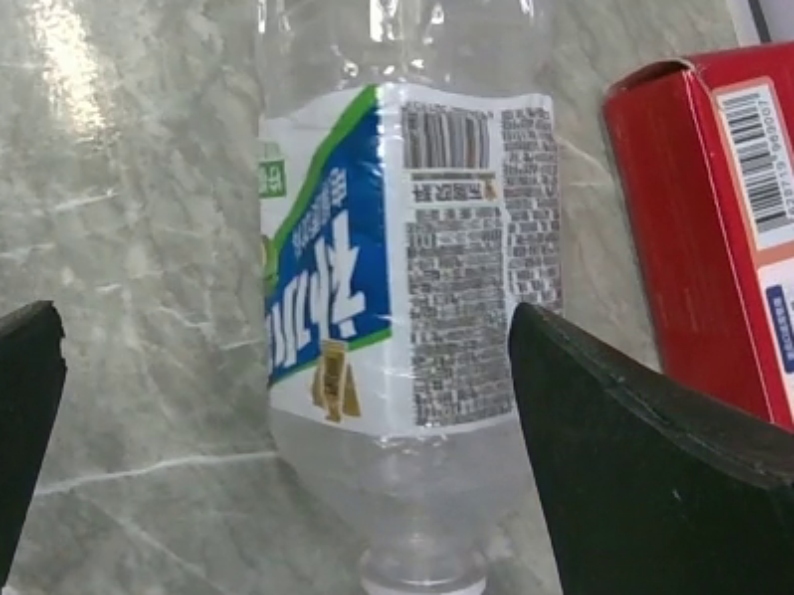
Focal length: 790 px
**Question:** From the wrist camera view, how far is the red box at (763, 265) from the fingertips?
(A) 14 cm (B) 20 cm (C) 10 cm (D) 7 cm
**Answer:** (A) 14 cm

